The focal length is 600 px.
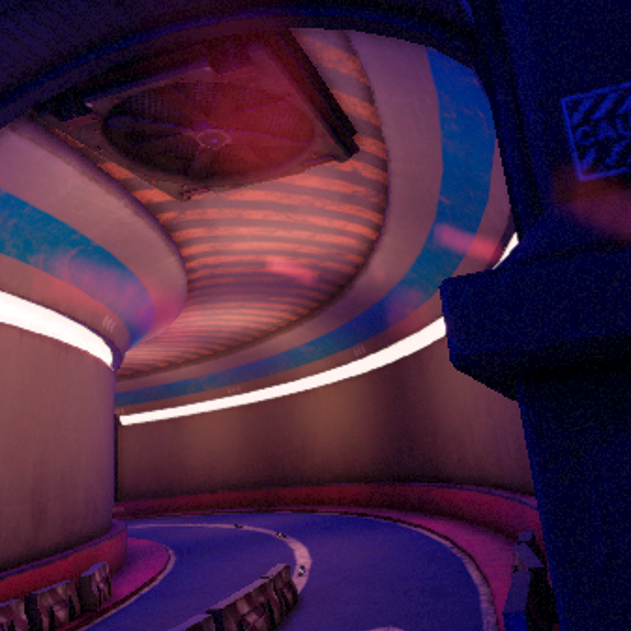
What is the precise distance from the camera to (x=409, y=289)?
27424mm

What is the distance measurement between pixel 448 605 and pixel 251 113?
11861 mm

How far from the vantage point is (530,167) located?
616 cm

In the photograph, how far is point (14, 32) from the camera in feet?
37.1

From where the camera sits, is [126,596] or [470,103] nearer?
[470,103]

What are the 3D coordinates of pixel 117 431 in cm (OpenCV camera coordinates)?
(-1739, 999, 5651)

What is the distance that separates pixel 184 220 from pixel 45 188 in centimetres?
617

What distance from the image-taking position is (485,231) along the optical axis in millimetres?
17199

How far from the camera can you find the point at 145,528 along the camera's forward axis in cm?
4145

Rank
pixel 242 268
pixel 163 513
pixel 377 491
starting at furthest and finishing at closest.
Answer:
pixel 163 513, pixel 377 491, pixel 242 268

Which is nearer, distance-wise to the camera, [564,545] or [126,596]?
[564,545]

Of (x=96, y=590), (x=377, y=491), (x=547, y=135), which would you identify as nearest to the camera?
(x=547, y=135)

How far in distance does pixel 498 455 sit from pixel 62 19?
1860 centimetres

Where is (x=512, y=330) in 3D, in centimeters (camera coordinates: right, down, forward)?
(98, 6, 290)

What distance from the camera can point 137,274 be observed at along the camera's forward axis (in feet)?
75.3

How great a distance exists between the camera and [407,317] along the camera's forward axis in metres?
29.7

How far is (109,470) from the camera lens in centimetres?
2563

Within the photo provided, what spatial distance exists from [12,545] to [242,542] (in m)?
12.7

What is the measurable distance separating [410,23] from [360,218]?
13.6 m

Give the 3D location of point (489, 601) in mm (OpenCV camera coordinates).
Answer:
(3703, 5922, 12902)

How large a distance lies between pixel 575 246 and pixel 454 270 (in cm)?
1960

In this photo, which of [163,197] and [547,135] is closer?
[547,135]

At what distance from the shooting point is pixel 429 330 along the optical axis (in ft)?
95.7
